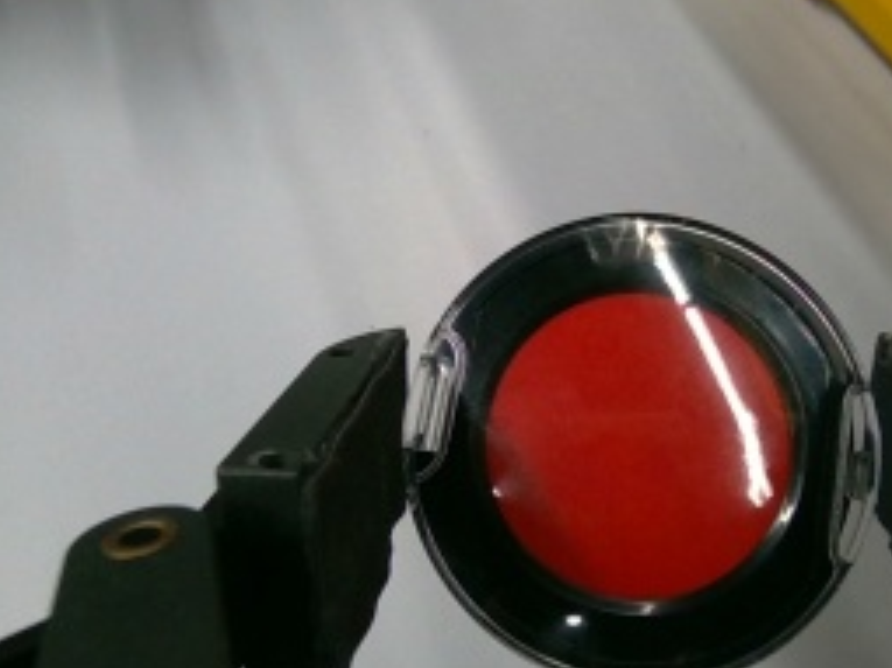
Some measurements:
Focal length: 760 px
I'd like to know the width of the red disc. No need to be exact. Around 37mm, I'd say.
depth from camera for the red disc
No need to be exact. Somewhere near 95mm.
